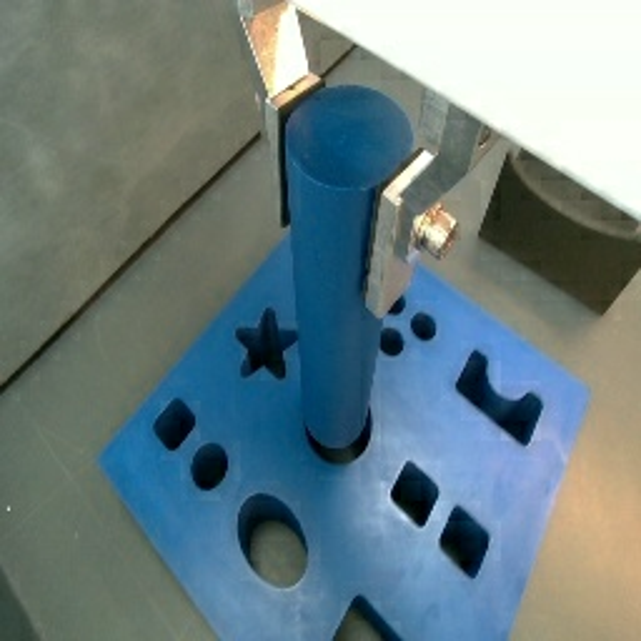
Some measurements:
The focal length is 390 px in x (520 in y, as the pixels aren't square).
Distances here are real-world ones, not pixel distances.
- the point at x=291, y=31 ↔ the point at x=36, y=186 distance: 11.8 in
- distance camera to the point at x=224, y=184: 16.8 in
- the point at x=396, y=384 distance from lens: 10.5 in
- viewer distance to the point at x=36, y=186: 12.9 in
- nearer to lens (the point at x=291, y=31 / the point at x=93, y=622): the point at x=291, y=31
